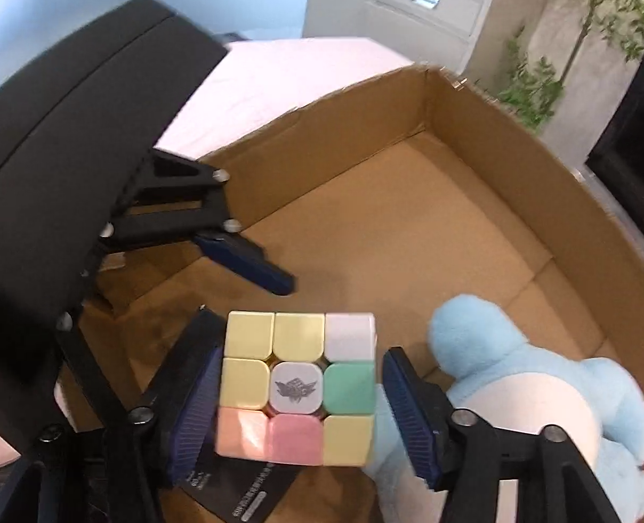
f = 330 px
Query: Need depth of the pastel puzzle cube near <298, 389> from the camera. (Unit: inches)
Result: It's roughly 4.0 inches from the lens.
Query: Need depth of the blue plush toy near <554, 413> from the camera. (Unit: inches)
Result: It's roughly 4.6 inches from the lens.
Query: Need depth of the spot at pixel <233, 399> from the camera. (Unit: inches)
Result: It's roughly 3.9 inches from the lens.
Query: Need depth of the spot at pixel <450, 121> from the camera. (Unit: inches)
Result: It's roughly 11.7 inches from the lens.
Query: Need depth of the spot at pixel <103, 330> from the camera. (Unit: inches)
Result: It's roughly 8.1 inches from the lens.
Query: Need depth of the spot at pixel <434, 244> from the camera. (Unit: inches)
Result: It's roughly 10.1 inches from the lens.
